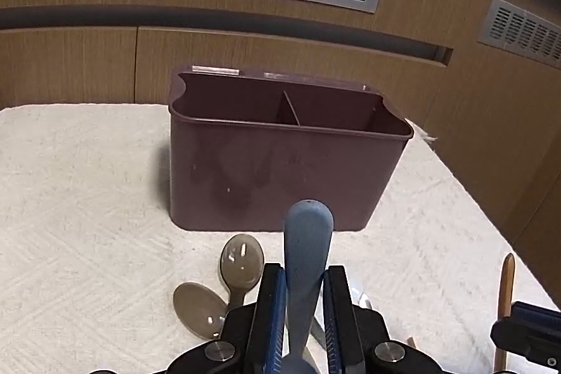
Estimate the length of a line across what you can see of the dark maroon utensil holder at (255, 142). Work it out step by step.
True span ≈ 17.7 cm
Edge pixels: (170, 147), (399, 157)
Span in pixels = √((399 − 170)² + (157 − 147)²) = 229 px
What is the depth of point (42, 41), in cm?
36.7
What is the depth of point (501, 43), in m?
0.561
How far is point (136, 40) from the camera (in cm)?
41.0
